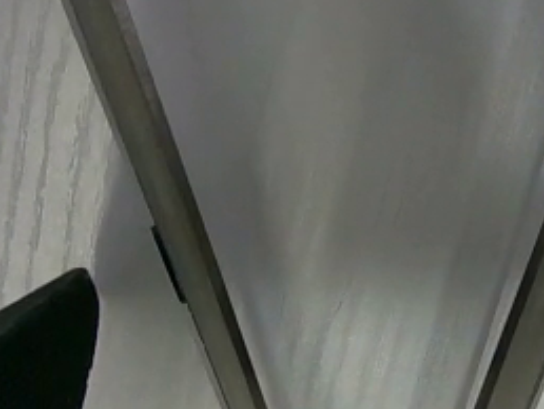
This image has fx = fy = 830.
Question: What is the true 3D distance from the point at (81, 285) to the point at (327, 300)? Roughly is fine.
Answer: 2 inches

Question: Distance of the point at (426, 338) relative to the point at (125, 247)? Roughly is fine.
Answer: 2 inches

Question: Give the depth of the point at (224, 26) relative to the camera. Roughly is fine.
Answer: 5 inches

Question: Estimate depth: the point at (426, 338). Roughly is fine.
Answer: 6 inches

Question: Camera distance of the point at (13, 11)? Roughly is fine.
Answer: 6 inches

